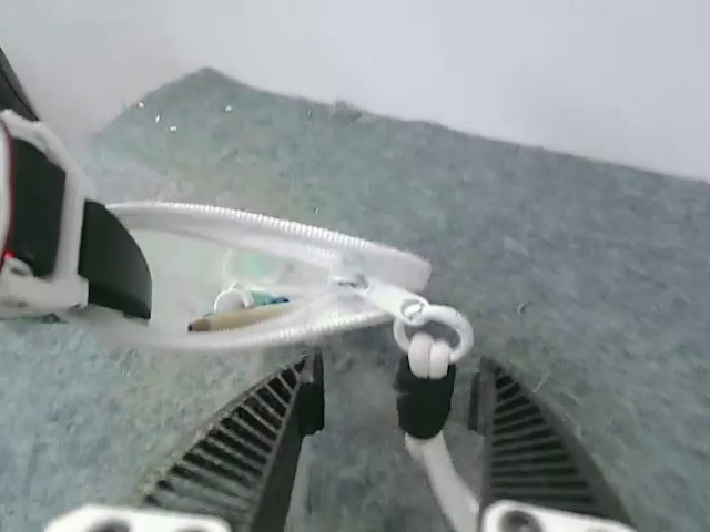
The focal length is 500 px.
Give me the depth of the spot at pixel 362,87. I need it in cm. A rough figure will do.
48 cm.
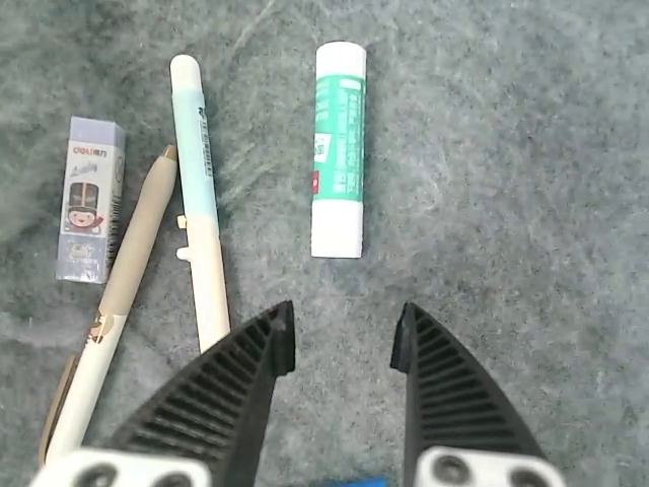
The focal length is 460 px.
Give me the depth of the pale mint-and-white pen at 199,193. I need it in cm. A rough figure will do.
18 cm.
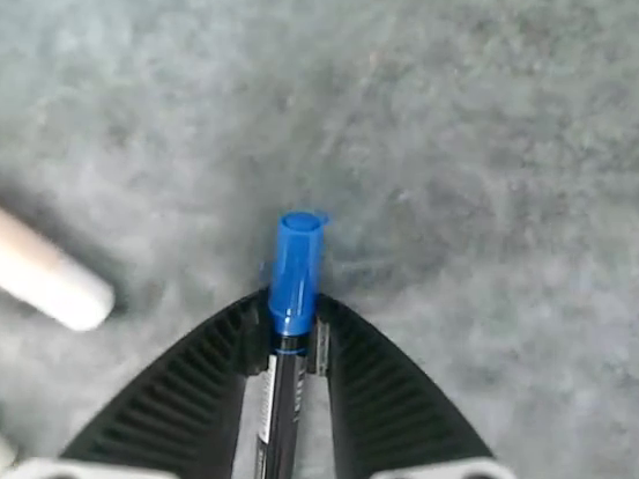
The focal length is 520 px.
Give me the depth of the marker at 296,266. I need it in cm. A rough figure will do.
11 cm.
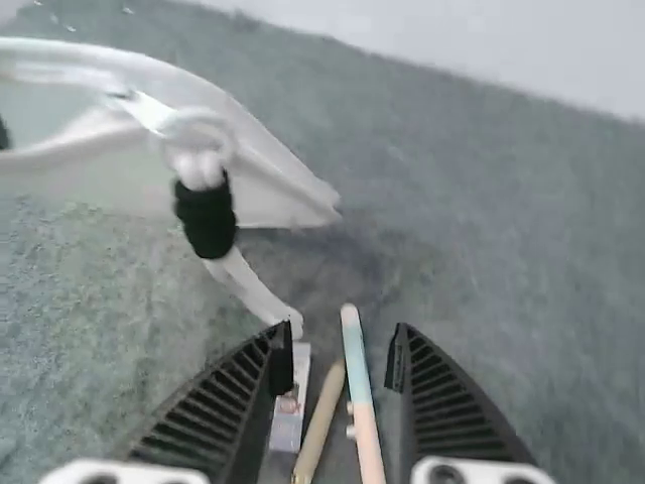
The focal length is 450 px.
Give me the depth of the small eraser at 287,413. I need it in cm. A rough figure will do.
25 cm.
